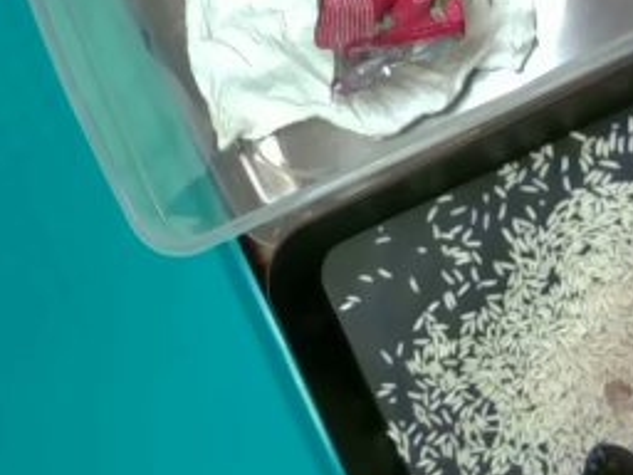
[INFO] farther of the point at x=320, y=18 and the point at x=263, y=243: the point at x=263, y=243
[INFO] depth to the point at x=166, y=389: 377mm
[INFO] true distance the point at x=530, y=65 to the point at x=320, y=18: 84mm
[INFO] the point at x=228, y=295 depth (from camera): 366mm
